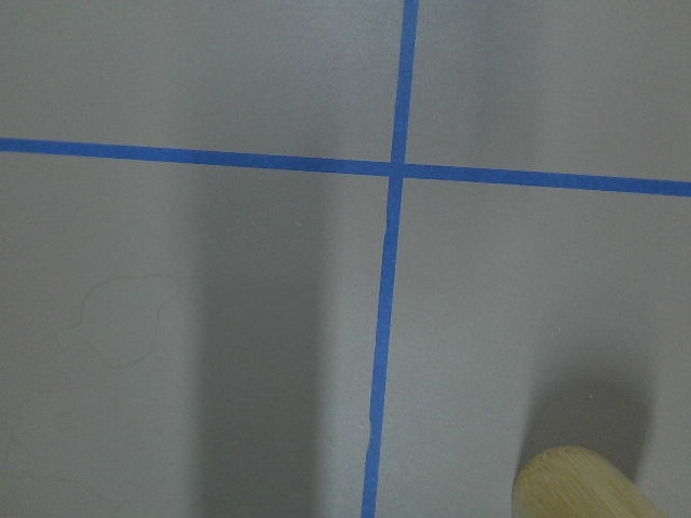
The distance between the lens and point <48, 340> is 38.1 centimeters.
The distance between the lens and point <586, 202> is 34.7 centimeters.
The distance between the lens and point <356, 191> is 35.9 centimeters.
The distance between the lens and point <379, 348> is 36.2 centimeters.
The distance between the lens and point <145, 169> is 37.1 centimeters.
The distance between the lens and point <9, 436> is 38.6 centimeters.
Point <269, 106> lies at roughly 36.2 centimeters from the camera.
